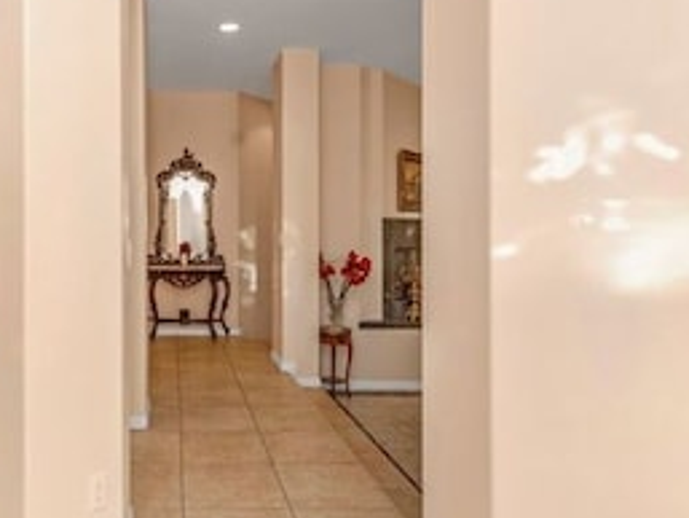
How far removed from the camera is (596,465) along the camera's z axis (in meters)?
1.85

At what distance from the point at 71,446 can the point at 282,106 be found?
408 centimetres

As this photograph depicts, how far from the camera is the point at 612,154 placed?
5.90 ft

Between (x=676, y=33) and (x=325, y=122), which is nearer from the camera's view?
(x=676, y=33)

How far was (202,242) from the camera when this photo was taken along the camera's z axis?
7.93m

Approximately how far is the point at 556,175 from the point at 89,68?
1.59 m

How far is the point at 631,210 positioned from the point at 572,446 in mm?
690

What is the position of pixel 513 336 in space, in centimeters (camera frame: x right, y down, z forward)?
(51, 23, 198)

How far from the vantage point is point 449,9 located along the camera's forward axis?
2.29 m

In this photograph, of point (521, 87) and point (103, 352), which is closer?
point (521, 87)

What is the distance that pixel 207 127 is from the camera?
7910 millimetres

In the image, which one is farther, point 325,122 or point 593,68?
point 325,122

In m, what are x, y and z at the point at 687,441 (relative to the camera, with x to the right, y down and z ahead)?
(0.90, 0.47, 1.72)

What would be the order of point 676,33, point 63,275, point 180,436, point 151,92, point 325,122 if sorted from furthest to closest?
point 151,92 > point 325,122 > point 180,436 > point 63,275 > point 676,33

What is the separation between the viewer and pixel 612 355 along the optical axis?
71.7 inches

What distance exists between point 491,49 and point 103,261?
1.51 meters

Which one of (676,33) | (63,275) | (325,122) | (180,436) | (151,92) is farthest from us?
(151,92)

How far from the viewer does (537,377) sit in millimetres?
1946

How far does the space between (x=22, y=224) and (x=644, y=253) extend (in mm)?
1878

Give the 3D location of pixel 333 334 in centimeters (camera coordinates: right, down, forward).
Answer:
(-8, 63, 565)

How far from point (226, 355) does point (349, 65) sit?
3.15m

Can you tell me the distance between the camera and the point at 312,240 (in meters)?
5.82

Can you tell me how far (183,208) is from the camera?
311 inches
